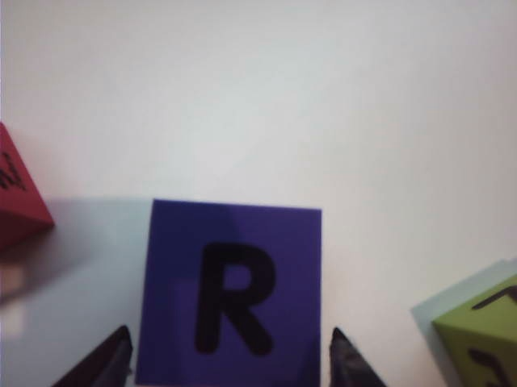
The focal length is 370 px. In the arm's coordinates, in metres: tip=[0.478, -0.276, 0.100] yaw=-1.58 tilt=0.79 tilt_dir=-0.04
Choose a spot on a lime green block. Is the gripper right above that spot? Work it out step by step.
Lime green block: at (478, 330)
Spot straight below the gripper: (230, 339)
Offset right in the image ≈ 0.084 m
Offset up in the image ≈ 0.002 m
Image right, in the arm's axes = (cos(yaw), sin(yaw)) = (cos(-1.58), sin(-1.58)) = (-0.009, -1.000)
Image up, in the arm's axes = (-sin(yaw), cos(yaw)) = (1.000, -0.009)
Move = offset right · image right + offset up · image up = 0.084 · (-0.009, -1.000) + 0.002 · (1.000, -0.009) = (0.001, -0.084) m
Target = tip + move = (0.478, -0.276) + (0.001, -0.084) = (0.479, -0.360) m
Distance to move = √(0.001² + (-0.084)²) = 0.084 m
Lined up (within 0.02 m)? 0.084 ≥ 0.02, so no
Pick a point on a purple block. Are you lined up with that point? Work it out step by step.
Purple block: at (262, 250)
Spot straight below the gripper: (230, 339)
Offset right in the image ≈ 0.009 m
Offset up in the image ≈ 0.024 m
Image right, in the arm's axes = (cos(yaw), sin(yaw)) = (cos(-1.58), sin(-1.58)) = (-0.009, -1.000)
Image up, in the arm's axes = (-sin(yaw), cos(yaw)) = (1.000, -0.009)
Move = offset right · image right + offset up · image up = 0.009 · (-0.009, -1.000) + 0.024 · (1.000, -0.009) = (0.024, -0.009) m
Target = tip + move = (0.478, -0.276) + (0.024, -0.009) = (0.502, -0.285) m
Distance to move = √(0.024² + (-0.009)²) = 0.026 m
Lined up (within 0.02 m)? 0.026 ≥ 0.02, so no
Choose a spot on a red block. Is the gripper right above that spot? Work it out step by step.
Red block: at (26, 217)
Spot straight below the gripper: (230, 339)
Offset right in the image ≈ -0.075 m
Offset up in the image ≈ 0.037 m
Image right, in the arm's axes = (cos(yaw), sin(yaw)) = (cos(-1.58), sin(-1.58)) = (-0.009, -1.000)
Image up, in the arm's axes = (-sin(yaw), cos(yaw)) = (1.000, -0.009)
Move = offset right · image right + offset up · image up = -0.075 · (-0.009, -1.000) + 0.037 · (1.000, -0.009) = (0.038, 0.075) m
Target = tip + move = (0.478, -0.276) + (0.038, 0.075) = (0.516, -0.201) m
Distance to move = √(0.038² + 0.075²) = 0.084 m
Lined up (within 0.02 m)? 0.084 ≥ 0.02, so no
